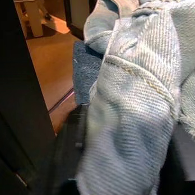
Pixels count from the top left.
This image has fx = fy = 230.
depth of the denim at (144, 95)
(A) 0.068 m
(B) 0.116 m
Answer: (A)
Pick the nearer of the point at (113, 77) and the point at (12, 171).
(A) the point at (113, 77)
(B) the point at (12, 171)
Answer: (A)
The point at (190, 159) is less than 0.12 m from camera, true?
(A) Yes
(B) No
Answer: (A)
